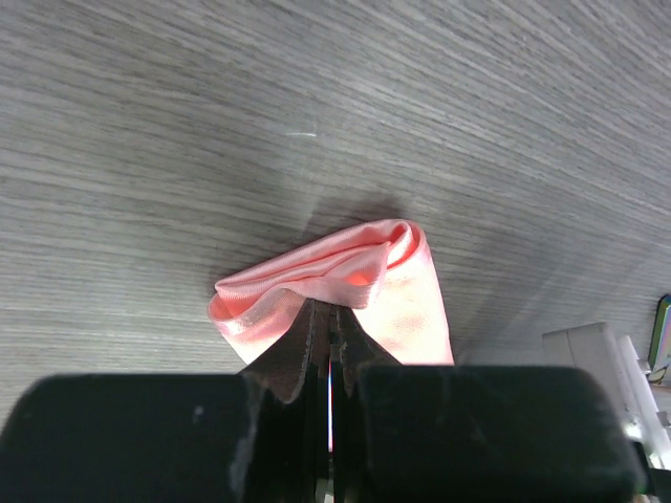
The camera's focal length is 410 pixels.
Q: the depth at the spot at 190,266, in meters?
A: 0.134m
Q: distance camera the spot at 307,316
(in meters)
A: 0.121m
Q: please estimate depth for the spot at 56,87
(in meters)
A: 0.093m
Q: How far from the spot at 307,316 is the spot at 190,266, in meters?
A: 0.044m
Q: For this image, determine the depth of the spot at 307,193. (in meters)
A: 0.132m
